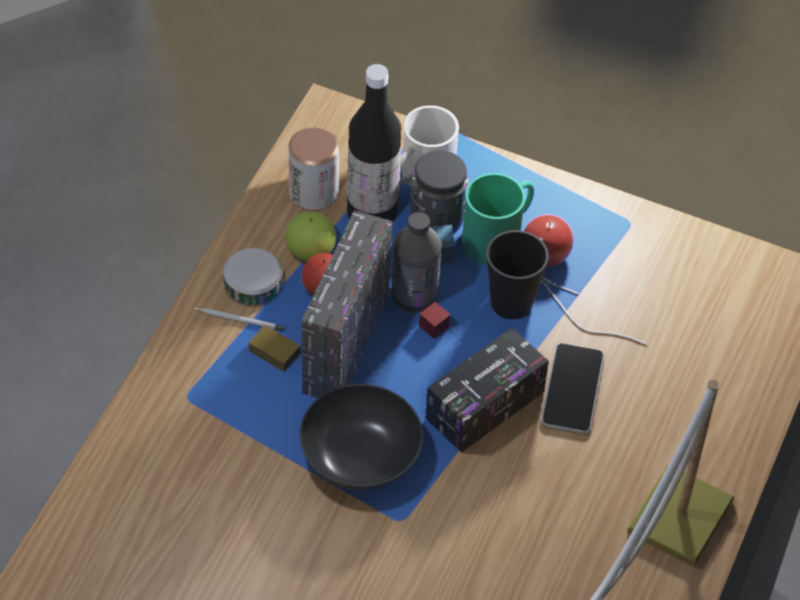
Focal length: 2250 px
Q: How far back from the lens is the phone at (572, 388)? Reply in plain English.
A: The photo places the phone at (572, 388) at a depth of 316cm.
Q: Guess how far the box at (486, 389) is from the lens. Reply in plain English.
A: Relative to the camera, the box at (486, 389) sits at a depth of 307cm.
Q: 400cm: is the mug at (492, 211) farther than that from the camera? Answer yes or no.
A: no
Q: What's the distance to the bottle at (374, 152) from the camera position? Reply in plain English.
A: The bottle at (374, 152) is at a depth of 319cm.
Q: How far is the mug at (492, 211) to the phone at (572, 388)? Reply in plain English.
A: The mug at (492, 211) and the phone at (572, 388) are 32cm apart.
